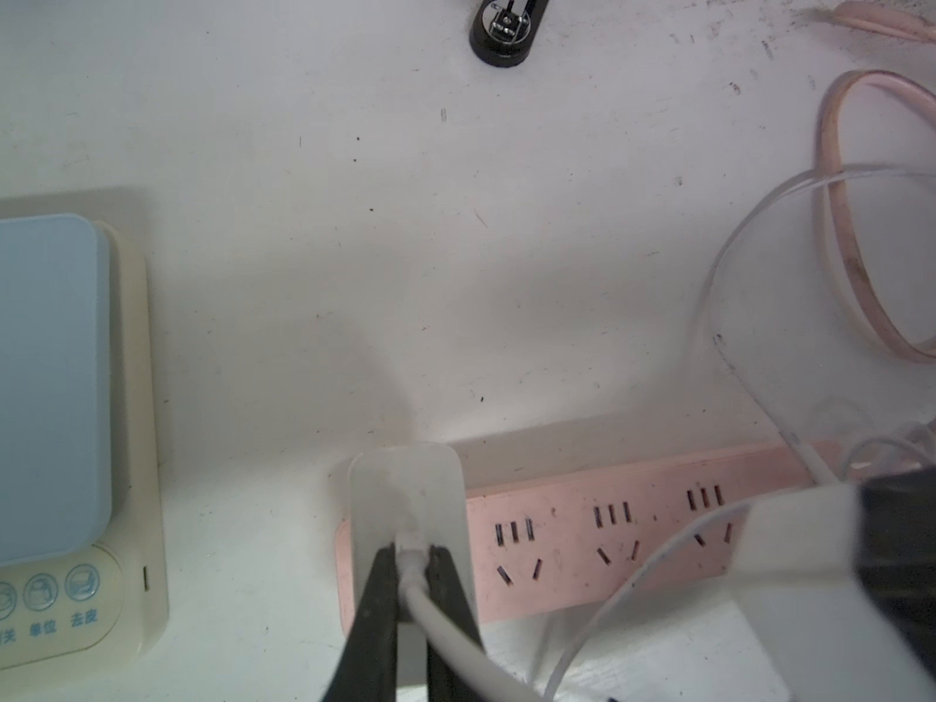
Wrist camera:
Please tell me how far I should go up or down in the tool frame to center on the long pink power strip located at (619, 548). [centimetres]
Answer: 5.4 cm down
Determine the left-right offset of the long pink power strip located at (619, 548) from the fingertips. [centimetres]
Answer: 8.4 cm right
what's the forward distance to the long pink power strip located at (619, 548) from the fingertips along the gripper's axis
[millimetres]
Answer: 47 mm
